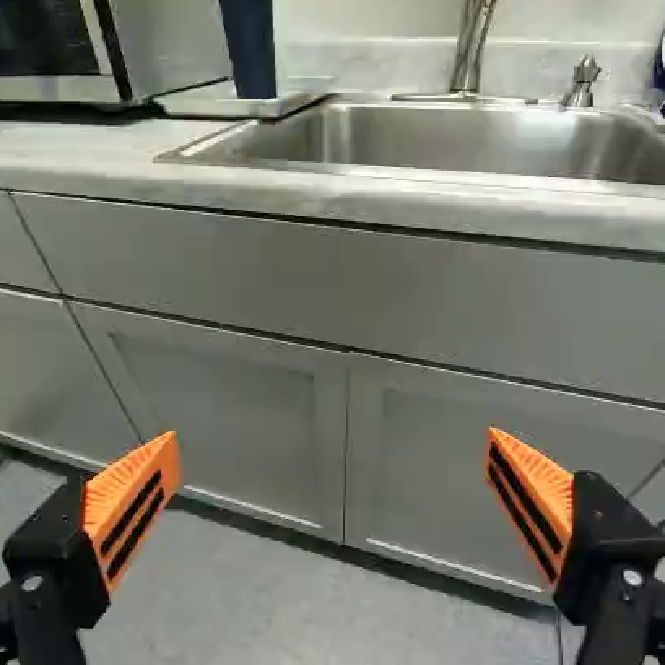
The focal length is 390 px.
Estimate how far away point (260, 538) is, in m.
0.971
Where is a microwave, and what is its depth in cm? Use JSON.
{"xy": [165, 17], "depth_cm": 62.1}
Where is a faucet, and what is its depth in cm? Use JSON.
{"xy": [472, 33], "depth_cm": 62.8}
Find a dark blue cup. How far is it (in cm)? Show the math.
Pixel: (251, 39)
Endpoints: (226, 40), (271, 37)
Size in the image = sqrt((271 - 226)^2 + (40 - 37)^2) = 45 px
True size ≈ 7.4 cm
Distance = focal length * true size / size in the image = 390 * 7.4 / 45 = 64.1 cm
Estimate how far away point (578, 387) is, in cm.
43.4
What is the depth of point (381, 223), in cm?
37.6
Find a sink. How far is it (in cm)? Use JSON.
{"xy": [428, 143], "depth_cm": 73.5}
